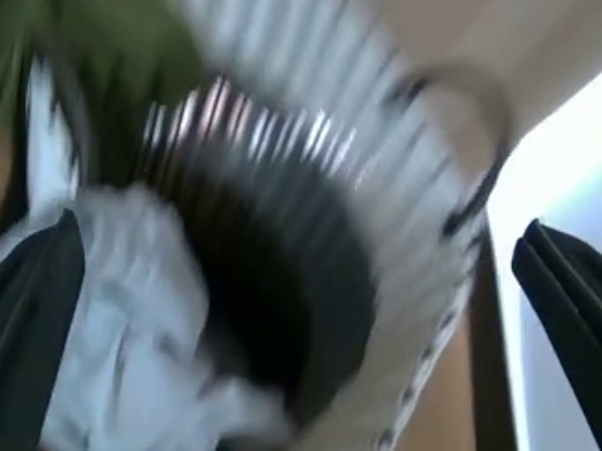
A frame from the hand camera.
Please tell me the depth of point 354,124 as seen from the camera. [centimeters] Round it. 68 centimetres
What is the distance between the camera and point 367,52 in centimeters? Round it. 64 centimetres
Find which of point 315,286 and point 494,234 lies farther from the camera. Point 494,234
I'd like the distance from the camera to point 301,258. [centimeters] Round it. 76 centimetres
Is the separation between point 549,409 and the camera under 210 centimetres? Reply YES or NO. YES
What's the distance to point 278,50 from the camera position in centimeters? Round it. 69 centimetres
